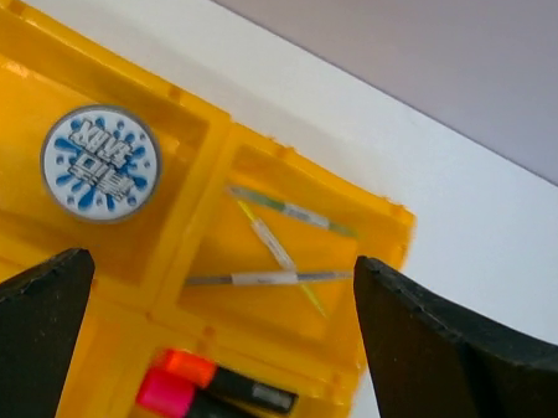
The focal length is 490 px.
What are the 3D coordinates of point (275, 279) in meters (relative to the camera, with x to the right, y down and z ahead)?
(-0.003, 0.053, 0.365)

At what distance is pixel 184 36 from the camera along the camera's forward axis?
34.3cm

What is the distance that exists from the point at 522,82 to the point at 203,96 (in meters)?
0.216

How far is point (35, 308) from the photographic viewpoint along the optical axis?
0.108m

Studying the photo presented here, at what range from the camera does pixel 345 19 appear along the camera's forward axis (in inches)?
12.75

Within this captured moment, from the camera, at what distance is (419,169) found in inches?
16.79

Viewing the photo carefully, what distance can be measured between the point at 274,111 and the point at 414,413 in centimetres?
29.6

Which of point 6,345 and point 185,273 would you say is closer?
point 6,345

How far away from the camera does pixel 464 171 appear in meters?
0.446

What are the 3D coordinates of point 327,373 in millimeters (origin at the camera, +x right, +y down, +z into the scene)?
(29, 101, 300)

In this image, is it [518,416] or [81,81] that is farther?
[81,81]

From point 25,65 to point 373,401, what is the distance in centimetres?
36.2

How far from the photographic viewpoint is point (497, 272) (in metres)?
0.461

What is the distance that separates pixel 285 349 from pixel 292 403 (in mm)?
90

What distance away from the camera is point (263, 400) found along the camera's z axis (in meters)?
0.349

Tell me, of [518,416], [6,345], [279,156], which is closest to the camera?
[518,416]

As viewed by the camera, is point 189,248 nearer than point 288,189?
Yes

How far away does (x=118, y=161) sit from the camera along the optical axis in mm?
255

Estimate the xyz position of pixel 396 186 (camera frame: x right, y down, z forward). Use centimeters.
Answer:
(9.7, -1.9, 41.6)

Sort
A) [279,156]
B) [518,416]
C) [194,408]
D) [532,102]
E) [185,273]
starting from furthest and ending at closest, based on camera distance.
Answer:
[532,102], [194,408], [279,156], [185,273], [518,416]

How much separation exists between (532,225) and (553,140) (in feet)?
0.352

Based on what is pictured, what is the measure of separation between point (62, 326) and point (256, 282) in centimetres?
24.0

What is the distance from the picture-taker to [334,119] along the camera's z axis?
1.288 ft
